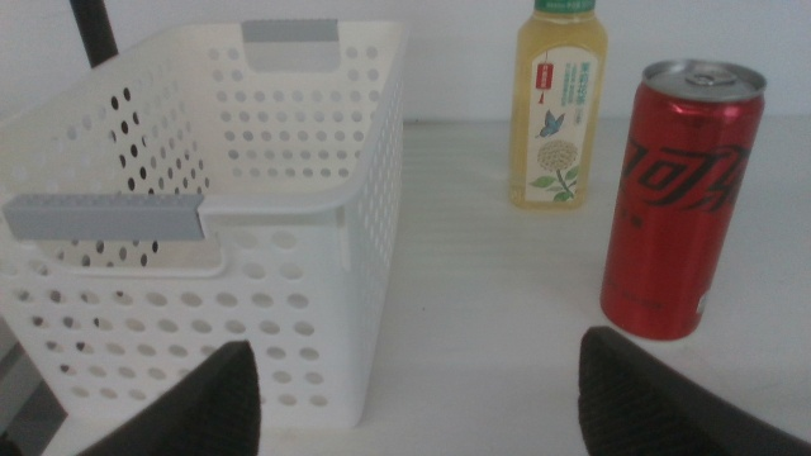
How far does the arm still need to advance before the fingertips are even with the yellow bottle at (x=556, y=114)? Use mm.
Approx. 316 mm.
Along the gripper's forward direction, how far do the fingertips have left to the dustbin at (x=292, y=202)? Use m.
Approx. 0.083 m.
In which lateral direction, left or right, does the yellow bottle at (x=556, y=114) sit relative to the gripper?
Right.
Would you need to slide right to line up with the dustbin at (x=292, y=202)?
Nope.
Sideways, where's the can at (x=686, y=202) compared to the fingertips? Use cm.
Right: 13.1 cm.
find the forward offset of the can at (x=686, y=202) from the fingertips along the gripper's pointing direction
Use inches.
Approx. 6.5 in.
